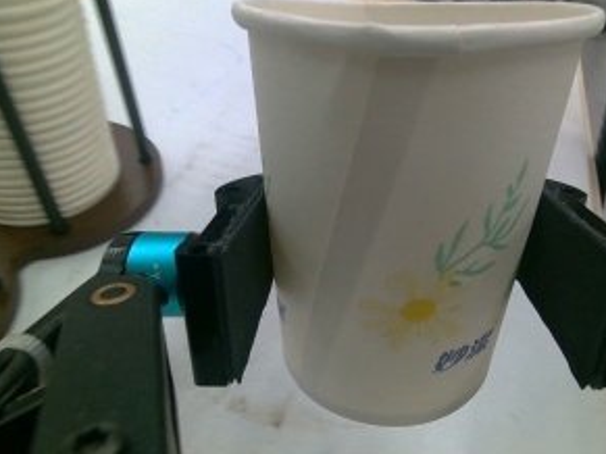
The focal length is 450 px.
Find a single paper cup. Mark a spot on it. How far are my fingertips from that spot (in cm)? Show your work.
Where the fingertips would meet: pixel (392, 233), depth: about 11.4 cm
Single paper cup: pixel (413, 213), depth: about 7.3 cm
Forward = object depth - fingertip depth = 7.3 - 11.4 = -4.1 cm
Right of the fingertips: about 0.0 cm
Down from the fingertips: about -0.6 cm
Straight-line distance = sqrt(forward^2 + right^2 + down^2) = sqrt((-4.1)^2 + 0.0^2 + (-0.6)^2) = 4.1 cm
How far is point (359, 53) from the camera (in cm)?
6.2
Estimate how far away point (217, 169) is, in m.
0.290
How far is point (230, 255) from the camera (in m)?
0.076
